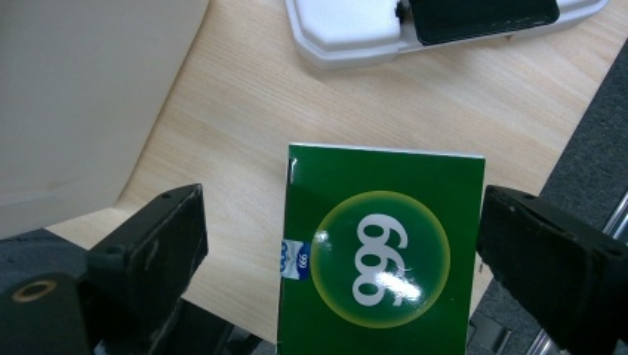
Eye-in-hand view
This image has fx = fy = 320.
What is the depth value of the green cardboard box at (381,259)?
12.5 cm
What is the depth value of the spot at (62,49)?
11.6 cm
What is the depth value of the spot at (91,190)?
17.4 cm
What is the depth value of the spot at (61,127)?
13.3 cm
What is the depth value of the spot at (461,88)?
19.6 cm
What is the depth value of the spot at (353,259)?
12.5 cm
Does the spot at (85,203) appear deeper in the image than the spot at (375,206)? Reply YES or NO.
YES
Kindly provide the distance between the spot at (353,259) and the green cardboard box at (381,259).
1.1 cm
